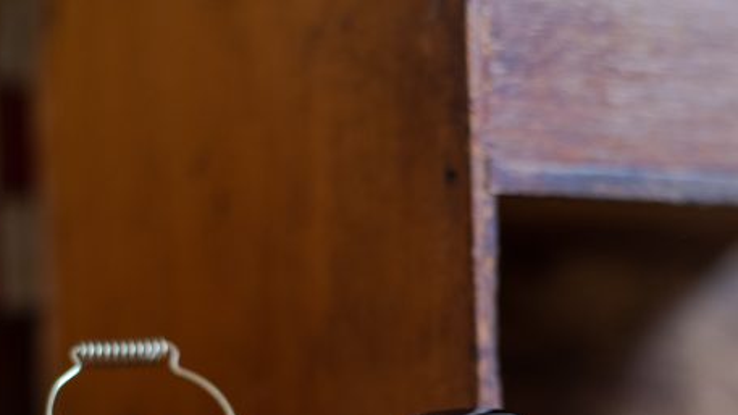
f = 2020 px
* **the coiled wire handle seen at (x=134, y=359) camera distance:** 50 cm.
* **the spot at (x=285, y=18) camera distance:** 58 cm.
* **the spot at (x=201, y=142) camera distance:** 62 cm.
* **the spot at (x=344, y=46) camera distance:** 55 cm.
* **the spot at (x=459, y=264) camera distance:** 51 cm.
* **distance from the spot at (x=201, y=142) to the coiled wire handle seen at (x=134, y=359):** 13 cm.
